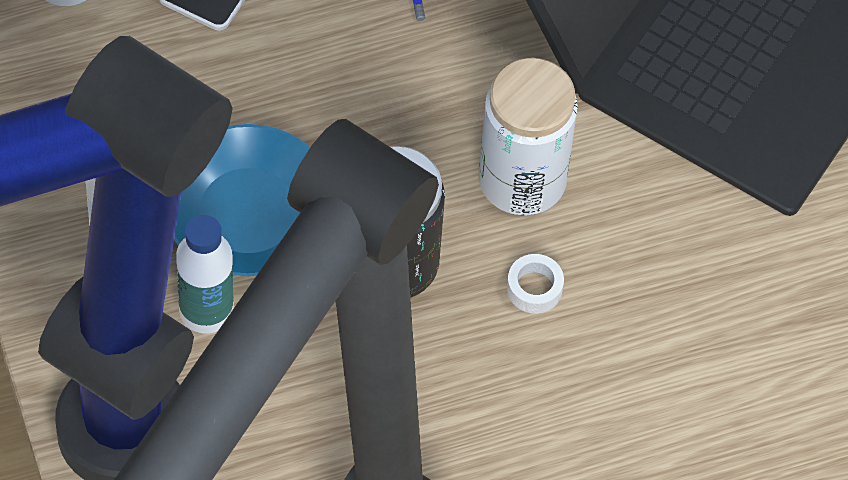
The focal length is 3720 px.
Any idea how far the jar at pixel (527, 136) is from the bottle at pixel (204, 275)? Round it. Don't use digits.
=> Thirty centimetres
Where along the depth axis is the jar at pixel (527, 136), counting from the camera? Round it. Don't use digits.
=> Three hundred fourteen centimetres
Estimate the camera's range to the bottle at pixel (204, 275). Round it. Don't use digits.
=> Three hundred ten centimetres
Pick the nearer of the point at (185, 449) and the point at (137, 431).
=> The point at (185, 449)
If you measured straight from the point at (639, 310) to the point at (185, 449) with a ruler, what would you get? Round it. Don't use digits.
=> Ninety-three centimetres
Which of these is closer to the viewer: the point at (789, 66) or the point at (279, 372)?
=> The point at (279, 372)
